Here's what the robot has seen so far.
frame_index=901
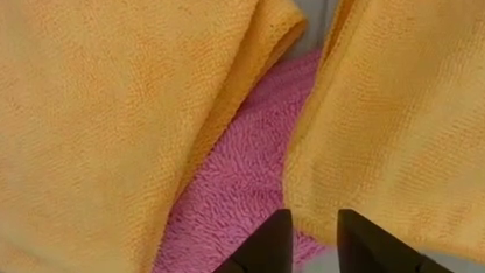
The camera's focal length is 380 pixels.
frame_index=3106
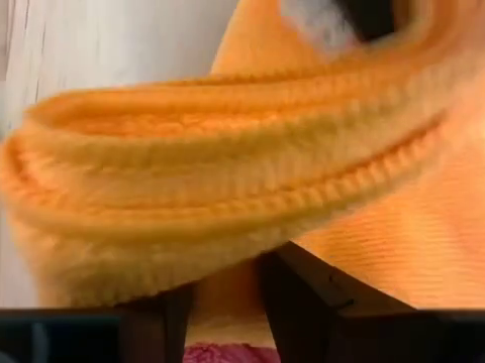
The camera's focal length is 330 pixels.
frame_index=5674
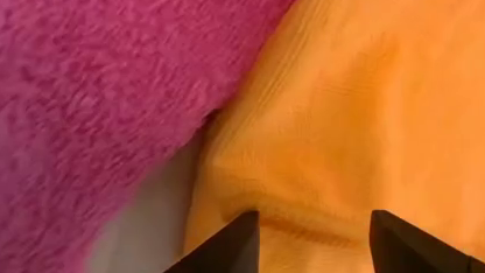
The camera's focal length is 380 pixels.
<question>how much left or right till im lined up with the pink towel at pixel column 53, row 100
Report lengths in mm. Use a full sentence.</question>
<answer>The left/right displacement of the pink towel at pixel column 53, row 100 relative to the tool tip is 63 mm left.</answer>
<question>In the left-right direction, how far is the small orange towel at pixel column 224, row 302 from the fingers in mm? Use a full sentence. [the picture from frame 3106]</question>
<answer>The left-right offset of the small orange towel at pixel column 224, row 302 with respect to the end effector is 3 mm left.</answer>
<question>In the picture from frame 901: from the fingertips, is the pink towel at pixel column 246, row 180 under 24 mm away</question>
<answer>no</answer>
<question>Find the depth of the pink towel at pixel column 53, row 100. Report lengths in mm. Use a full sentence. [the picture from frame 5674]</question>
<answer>Relative to the camera, the pink towel at pixel column 53, row 100 sits at a depth of 86 mm.</answer>
